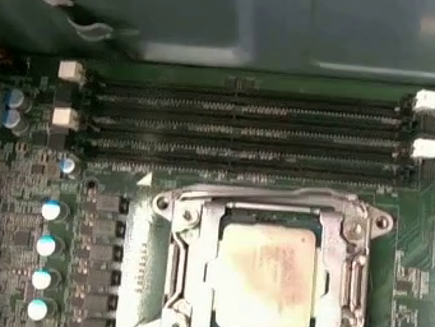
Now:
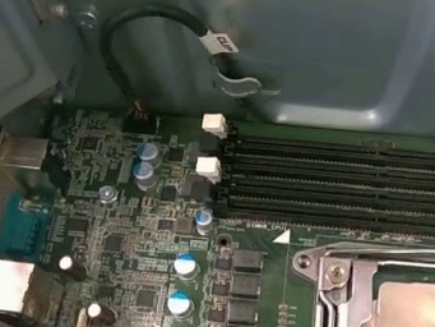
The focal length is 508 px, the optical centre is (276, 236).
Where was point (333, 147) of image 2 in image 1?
[194, 88]
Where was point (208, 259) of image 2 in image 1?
[77, 202]
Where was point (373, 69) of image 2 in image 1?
[215, 16]
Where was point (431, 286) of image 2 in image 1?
[272, 227]
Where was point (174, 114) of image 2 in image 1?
[43, 54]
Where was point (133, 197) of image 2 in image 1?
[8, 142]
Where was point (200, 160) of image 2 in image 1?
[56, 111]
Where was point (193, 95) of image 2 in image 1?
[56, 36]
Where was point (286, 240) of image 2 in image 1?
[148, 183]
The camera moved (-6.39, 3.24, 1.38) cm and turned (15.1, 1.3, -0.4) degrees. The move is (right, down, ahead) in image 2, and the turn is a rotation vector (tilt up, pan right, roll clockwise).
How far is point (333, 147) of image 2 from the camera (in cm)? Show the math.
Same point in image 1: (194, 88)
Lens distortion: small
With the camera's turn undone = (194, 88) rotated by (-15.1, -1.3, 0.4) degrees = (186, 225)
Disparity in x = 186 − 333 = -147 px
Pixels from centre = 186 − 276 = -90 px
Depth = (focal length × move right − pixels from centre × move ahead) ÷ disparity = (508 × (-6.39) − (-90) × 1.38) ÷ (-147) = (-3246.12 − (-124.2)) ÷ (-147) = -3121.92 ÷ (-147) = 21.2 cm
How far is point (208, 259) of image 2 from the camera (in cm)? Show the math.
Same point in image 1: (77, 202)
Lens distortion: small
With the camera's turn undone = (77, 202) rotated by (-15.1, -1.3, 0.4) degrees = (60, 336)
Disparity in x = 60 − 208 = -148 px
Pixels from centre = 60 − 276 = -216 px
Depth = (focal length × move right − pixels from centre × move ahead) ÷ disparity = (508 × (-6.39) − (-216) × 1.38) ÷ (-148) = (-3246.12 − (-298.08)) ÷ (-148) = -2948.04 ÷ (-148) = 19.9 cm
